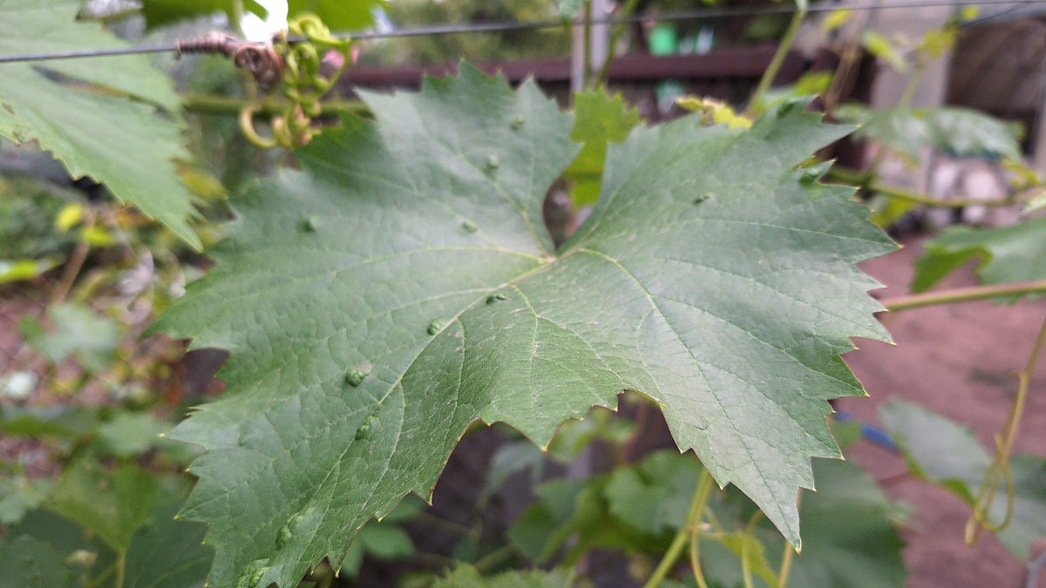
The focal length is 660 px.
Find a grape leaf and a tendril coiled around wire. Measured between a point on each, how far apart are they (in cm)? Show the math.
Grape leaf: at (936, 131), depth ≈ 29.3 cm
Tendril coiled around wire: at (295, 81), depth ≈ 15.0 cm
Difference across the image ≈ 23.5 cm
Depth difference = 29.3 - 15.0 = 14.3 cm
Straight-line distance = √(difference across the image² + depth difference²) = √(23.5² + 14.3²) = 27.5 cm
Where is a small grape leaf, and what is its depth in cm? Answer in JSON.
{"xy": [514, 316], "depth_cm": 12.4}
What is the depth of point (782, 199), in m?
0.125
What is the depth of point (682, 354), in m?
0.114
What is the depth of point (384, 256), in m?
0.139
